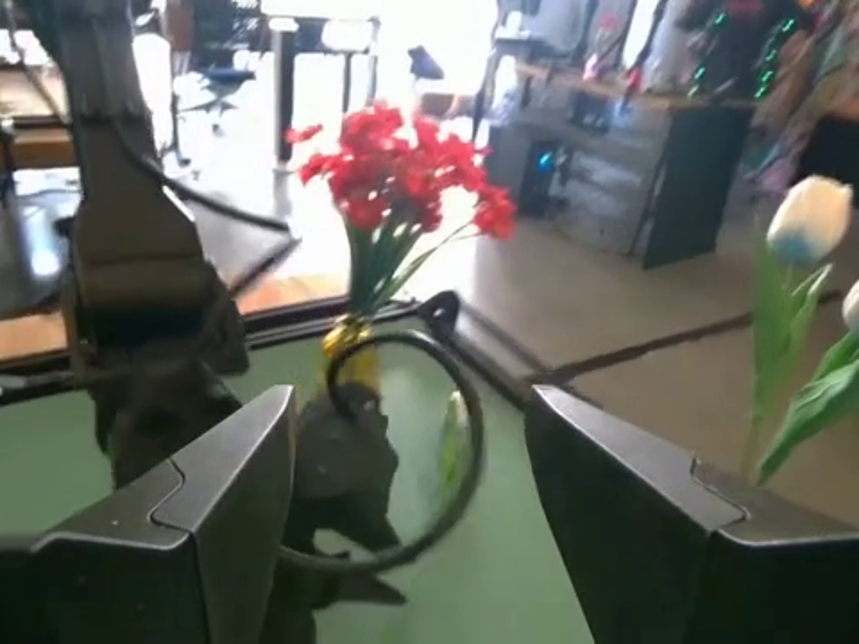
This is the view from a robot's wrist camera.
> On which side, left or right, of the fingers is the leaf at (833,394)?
right
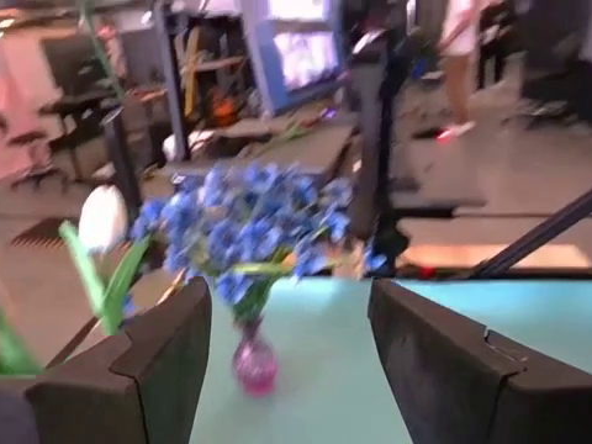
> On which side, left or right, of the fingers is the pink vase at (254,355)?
left
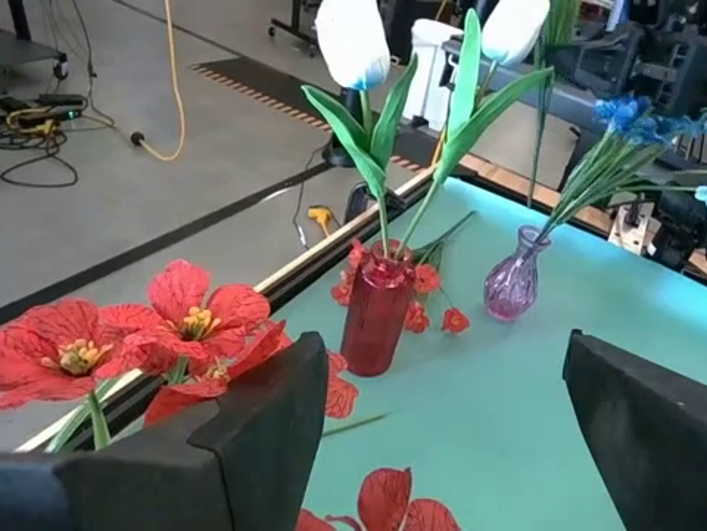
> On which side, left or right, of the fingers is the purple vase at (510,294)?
right
